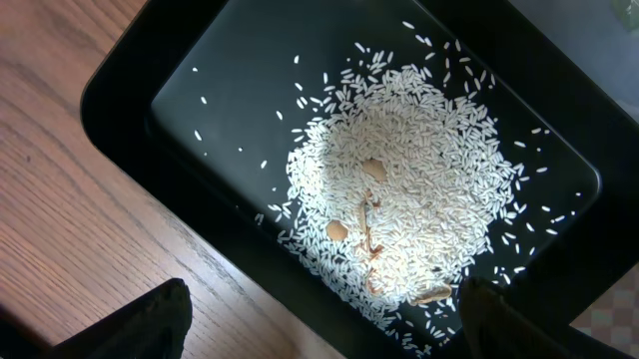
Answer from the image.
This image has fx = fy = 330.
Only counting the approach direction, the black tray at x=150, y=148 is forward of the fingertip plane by 0.12 m.
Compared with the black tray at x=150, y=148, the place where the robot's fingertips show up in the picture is lower.
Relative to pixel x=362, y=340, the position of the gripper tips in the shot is higher.
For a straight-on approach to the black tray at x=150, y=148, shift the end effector 0.11 m left and 0.00 m up.
